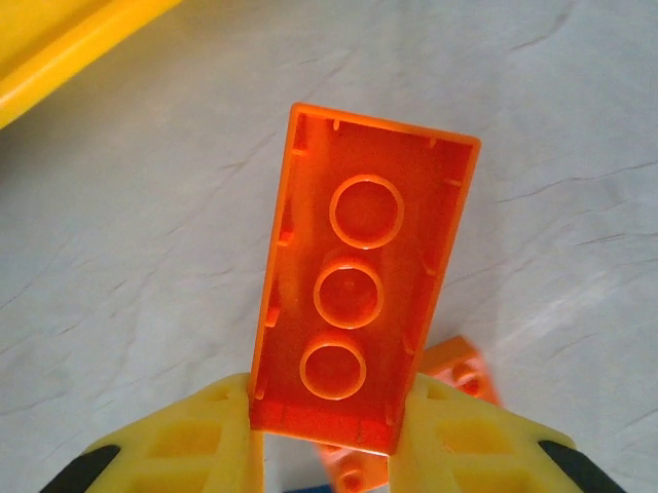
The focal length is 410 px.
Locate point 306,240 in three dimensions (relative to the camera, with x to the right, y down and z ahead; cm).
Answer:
(-0.3, -0.1, 7.8)

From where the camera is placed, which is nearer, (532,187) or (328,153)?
(328,153)

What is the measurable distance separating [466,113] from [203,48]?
9.9 centimetres

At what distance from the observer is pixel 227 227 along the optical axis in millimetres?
152

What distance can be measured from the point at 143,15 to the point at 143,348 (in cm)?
11.6

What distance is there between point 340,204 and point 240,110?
91mm

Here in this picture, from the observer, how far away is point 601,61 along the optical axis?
0.142 m

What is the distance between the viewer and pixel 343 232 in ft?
0.240

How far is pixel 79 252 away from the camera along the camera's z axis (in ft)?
0.509

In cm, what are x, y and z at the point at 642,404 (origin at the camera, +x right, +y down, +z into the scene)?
(11.9, 5.9, 15.0)

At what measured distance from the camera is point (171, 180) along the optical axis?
0.152 meters

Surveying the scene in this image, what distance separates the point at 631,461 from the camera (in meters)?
0.151

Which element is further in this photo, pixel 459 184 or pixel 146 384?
pixel 146 384

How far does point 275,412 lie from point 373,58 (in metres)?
0.123

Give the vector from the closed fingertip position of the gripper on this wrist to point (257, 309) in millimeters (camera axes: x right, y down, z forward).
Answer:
(-26, -12, 61)

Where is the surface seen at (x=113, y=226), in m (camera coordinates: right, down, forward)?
(-0.080, -0.008, 0.154)

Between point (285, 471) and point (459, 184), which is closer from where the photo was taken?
point (459, 184)

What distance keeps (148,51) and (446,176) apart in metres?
0.129

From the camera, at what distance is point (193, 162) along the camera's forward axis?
0.151m

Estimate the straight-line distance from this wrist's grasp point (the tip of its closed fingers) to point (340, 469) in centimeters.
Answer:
5.7

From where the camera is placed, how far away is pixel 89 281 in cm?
15.6

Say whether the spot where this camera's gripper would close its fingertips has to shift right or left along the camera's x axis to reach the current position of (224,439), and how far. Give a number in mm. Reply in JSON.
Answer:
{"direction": "left", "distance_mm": 17}

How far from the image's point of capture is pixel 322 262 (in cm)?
7.9

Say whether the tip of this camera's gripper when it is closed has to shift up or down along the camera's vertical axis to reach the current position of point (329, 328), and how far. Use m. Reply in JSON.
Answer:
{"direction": "up", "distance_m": 0.019}
